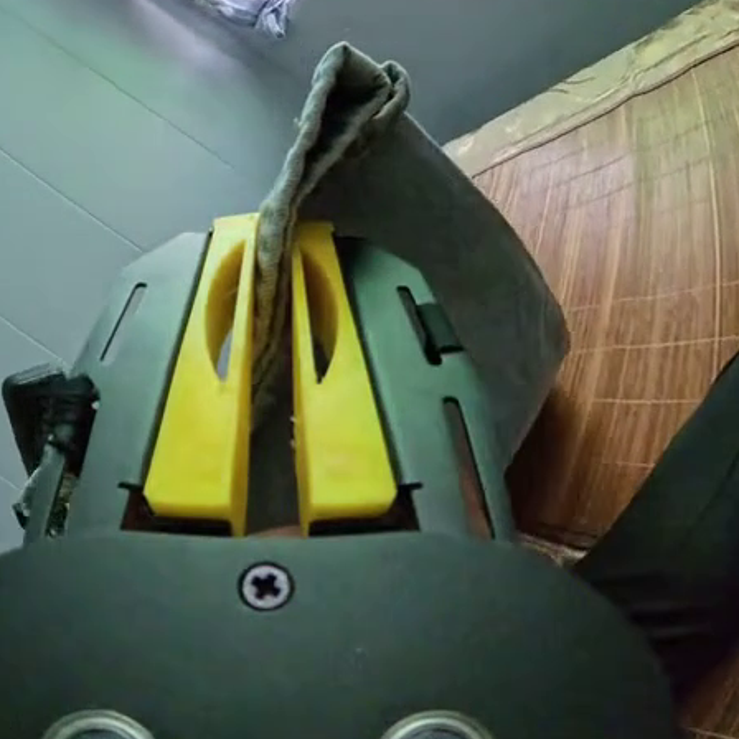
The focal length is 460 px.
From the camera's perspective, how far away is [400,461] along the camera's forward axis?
0.240 feet

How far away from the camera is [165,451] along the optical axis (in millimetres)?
67

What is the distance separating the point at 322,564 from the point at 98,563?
2.7cm

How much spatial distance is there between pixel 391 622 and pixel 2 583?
0.047m

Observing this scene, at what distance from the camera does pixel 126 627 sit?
0.151 ft

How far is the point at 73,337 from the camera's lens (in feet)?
4.962

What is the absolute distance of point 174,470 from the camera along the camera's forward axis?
0.066 m

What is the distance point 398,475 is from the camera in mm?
72

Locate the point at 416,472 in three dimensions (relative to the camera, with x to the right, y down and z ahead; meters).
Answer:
(0.007, 0.016, 0.072)

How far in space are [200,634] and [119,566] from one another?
0.013m

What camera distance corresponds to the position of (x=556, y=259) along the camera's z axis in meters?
0.597

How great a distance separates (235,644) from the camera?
4.8 cm

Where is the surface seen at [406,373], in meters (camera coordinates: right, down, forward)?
(0.007, 0.001, 0.083)

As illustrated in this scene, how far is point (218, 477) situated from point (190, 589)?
0.019 metres

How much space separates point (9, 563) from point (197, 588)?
2.5 centimetres

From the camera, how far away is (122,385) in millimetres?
71

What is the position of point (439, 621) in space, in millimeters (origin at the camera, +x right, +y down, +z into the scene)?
(9, 31, 54)
